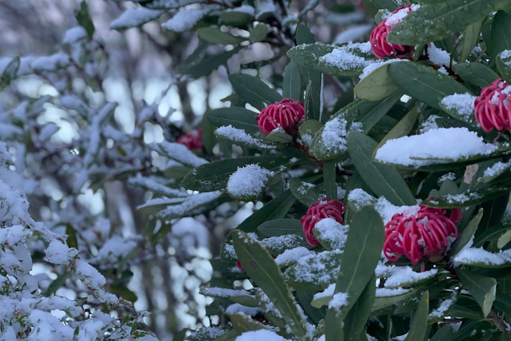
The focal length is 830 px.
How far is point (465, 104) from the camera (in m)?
0.838
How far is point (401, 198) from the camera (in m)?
0.874
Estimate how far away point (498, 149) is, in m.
0.790
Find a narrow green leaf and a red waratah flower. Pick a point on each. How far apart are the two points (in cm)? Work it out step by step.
Narrow green leaf: at (356, 263), depth ≈ 79.1 cm
Red waratah flower: at (420, 233), depth ≈ 79.7 cm
Offset in the image plane ≈ 6.8 cm
Depth offset = 79.7 − 79.1 = 0.6 cm
Straight-line distance = √(offset in the image plane² + depth offset²) = √(6.8² + 0.6²) = 6.8 cm
